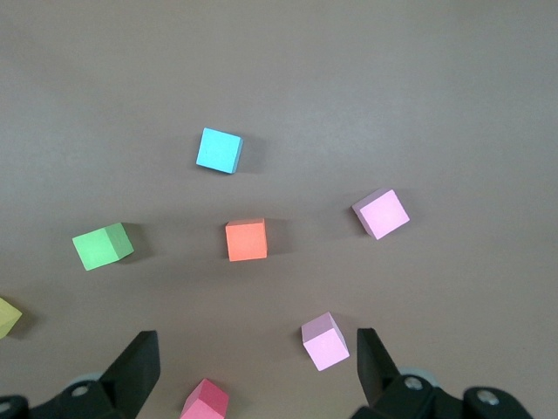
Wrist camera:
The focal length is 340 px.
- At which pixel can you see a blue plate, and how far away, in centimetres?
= not in the image
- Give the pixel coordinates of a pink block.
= (325,340)
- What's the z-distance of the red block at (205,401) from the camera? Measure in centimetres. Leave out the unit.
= 59.2
